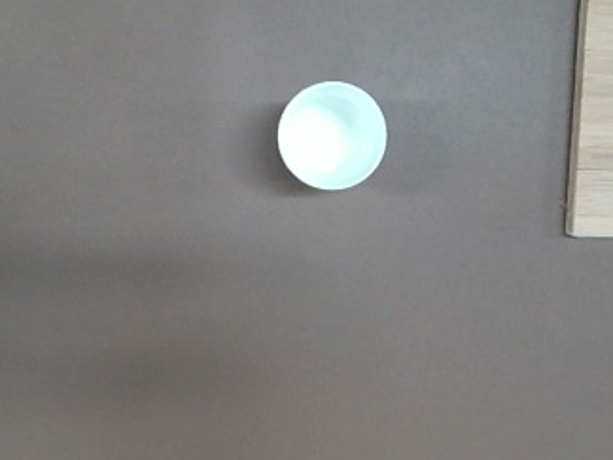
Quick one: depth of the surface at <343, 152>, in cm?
54.7 centimeters
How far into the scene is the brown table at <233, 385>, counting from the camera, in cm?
62.2 centimeters
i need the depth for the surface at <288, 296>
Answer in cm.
61.6 centimeters
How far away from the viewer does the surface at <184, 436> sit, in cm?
62.4 centimeters
